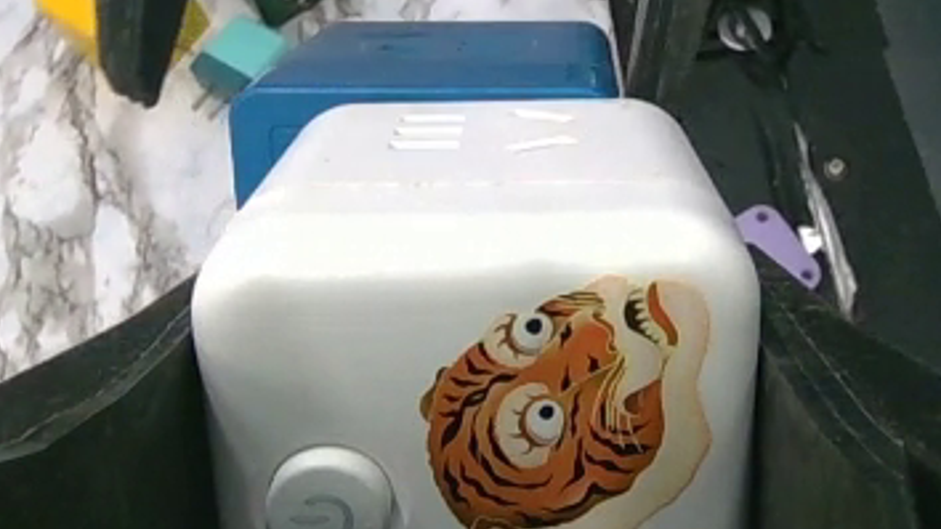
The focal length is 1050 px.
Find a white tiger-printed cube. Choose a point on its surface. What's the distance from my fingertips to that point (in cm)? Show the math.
Where the fingertips would meet: at (504, 269), depth: about 14.9 cm
White tiger-printed cube: at (479, 312), depth: about 10.0 cm
Forward = object depth - fingertip depth = 10.0 - 14.9 = -4.9 cm
Right of the fingertips: about 0.0 cm
Down from the fingertips: about -0.2 cm
Distance = sqrt(forward^2 + right^2 + down^2) = sqrt((-4.9)^2 + 0.0^2 + (-0.2)^2) = 4.9 cm
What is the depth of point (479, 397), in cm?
10.2
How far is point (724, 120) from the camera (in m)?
0.580
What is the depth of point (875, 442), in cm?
8.0
